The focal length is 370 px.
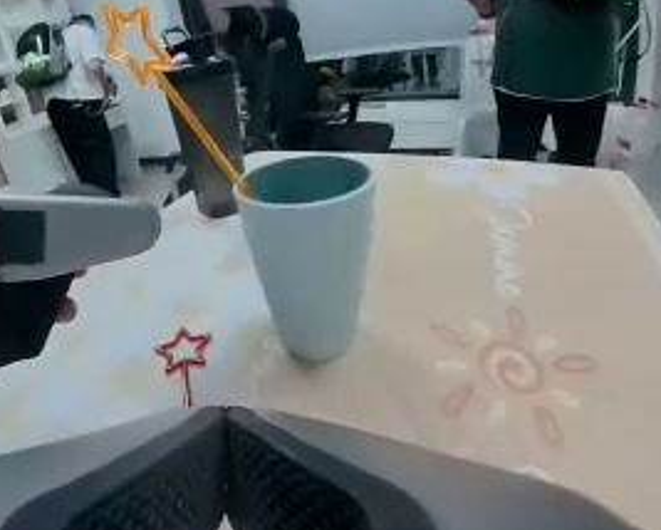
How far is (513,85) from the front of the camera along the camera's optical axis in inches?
50.43

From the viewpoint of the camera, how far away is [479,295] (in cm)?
30.4

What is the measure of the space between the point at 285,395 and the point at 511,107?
147.7 centimetres

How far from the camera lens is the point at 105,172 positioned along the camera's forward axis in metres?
2.198

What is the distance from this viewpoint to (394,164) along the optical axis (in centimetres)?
55.2

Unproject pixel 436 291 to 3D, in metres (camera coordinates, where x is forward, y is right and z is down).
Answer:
(0.312, 0.086, 0.021)

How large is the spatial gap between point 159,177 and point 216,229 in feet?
10.064

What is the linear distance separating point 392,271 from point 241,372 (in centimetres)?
15.9

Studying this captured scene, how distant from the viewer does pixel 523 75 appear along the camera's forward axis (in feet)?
4.071

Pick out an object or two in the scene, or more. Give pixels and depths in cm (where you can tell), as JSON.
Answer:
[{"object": "teal cup", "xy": [305, 248], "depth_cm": 19.4}, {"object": "red star stick", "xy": [181, 355], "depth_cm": 26.5}, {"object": "orange star stick", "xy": [132, 38]}]

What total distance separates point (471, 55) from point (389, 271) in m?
2.146

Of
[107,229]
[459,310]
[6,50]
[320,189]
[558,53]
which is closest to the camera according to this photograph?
[107,229]

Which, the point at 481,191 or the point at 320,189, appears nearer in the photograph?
the point at 320,189

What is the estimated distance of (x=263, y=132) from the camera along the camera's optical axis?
5.024 feet

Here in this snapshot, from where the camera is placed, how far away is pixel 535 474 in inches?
7.29

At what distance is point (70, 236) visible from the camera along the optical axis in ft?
0.389

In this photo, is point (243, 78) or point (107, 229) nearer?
point (107, 229)

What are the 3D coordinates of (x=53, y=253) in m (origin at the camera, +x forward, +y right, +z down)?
(0.113, -0.100, -0.002)
